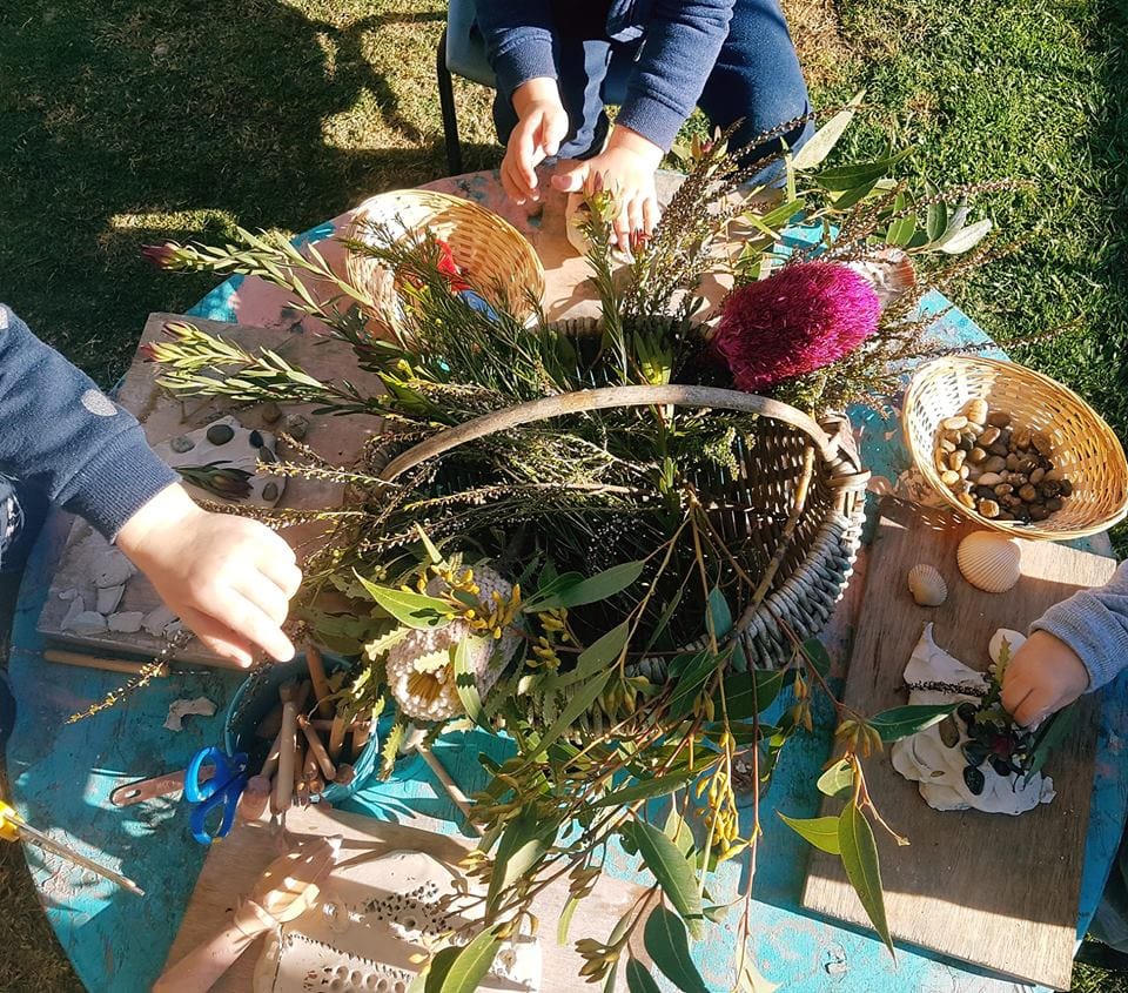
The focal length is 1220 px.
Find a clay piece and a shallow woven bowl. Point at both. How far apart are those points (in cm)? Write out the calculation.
Clay piece: pixel (384, 932), depth ≈ 95.9 cm
Shallow woven bowl: pixel (468, 246), depth ≈ 118.0 cm
Gap in the image plane ≈ 58.4 cm
Depth gap = 118.0 - 95.9 = 22.1 cm
Total distance = √(gap in the image plane² + depth gap²) = √(58.4² + 22.1²) = 62.4 cm
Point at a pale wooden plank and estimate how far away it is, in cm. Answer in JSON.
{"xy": [968, 852], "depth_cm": 101.5}
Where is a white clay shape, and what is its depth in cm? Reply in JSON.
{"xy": [951, 760], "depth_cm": 102.3}
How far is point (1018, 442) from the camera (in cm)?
114.5
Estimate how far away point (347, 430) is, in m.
1.169
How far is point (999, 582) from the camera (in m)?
1.093
